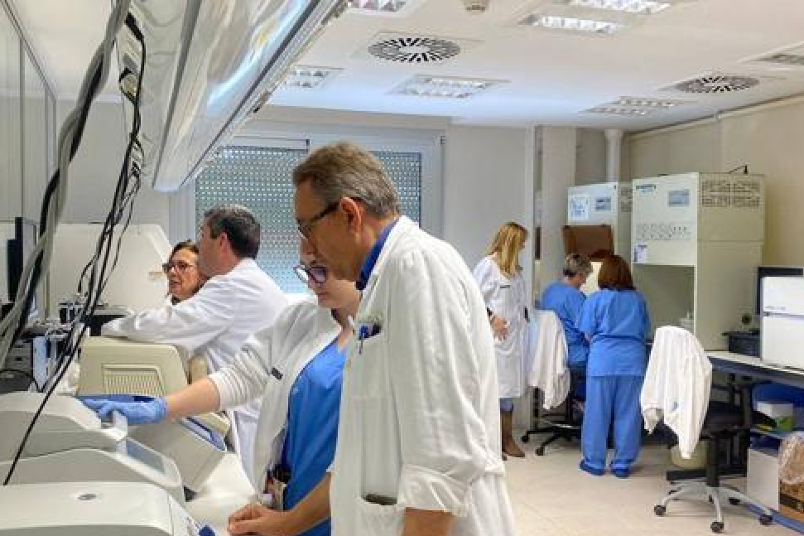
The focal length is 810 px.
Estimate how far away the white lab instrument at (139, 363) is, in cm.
231.6
